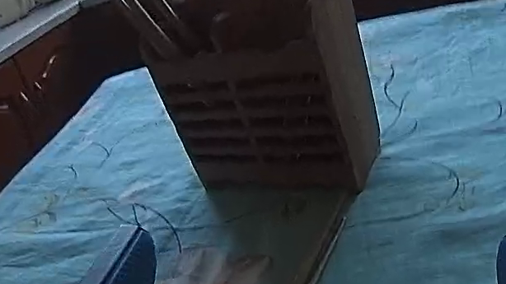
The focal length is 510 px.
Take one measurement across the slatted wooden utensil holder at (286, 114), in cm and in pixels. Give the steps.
Actual span ≈ 15.5 cm
Edge pixels: (159, 93), (361, 49)
Span in the image = √((361 − 159)² + (93 − 49)²) = 207 px
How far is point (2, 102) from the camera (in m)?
1.158
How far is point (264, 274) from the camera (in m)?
0.300
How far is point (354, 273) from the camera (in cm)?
28.3
